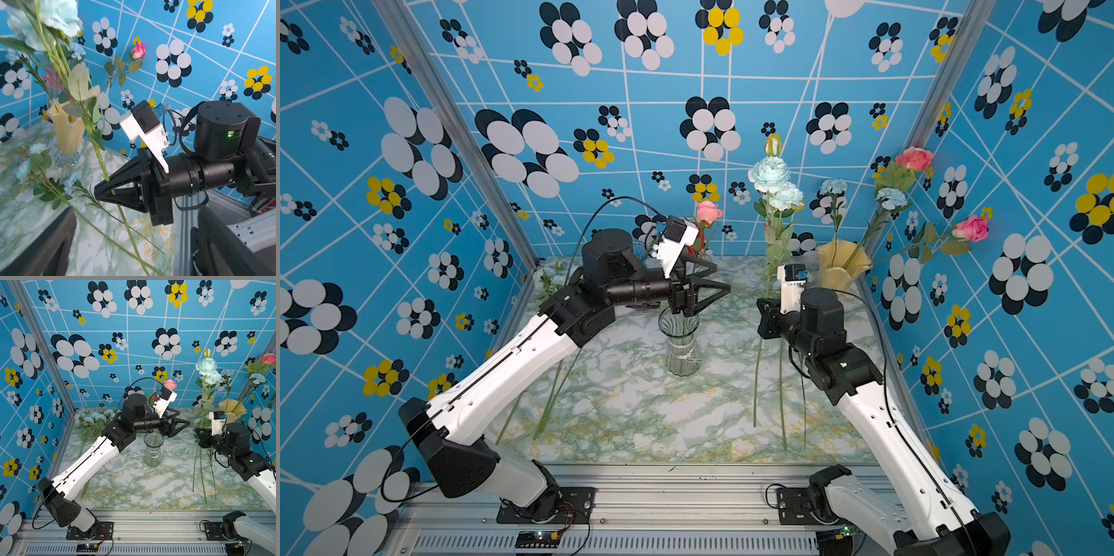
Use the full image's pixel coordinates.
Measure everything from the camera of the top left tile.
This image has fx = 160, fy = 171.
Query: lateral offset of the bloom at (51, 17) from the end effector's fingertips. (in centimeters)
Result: My estimate is 8.3 centimeters left.
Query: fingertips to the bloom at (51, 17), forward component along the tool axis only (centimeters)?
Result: Still 12.4 centimeters.
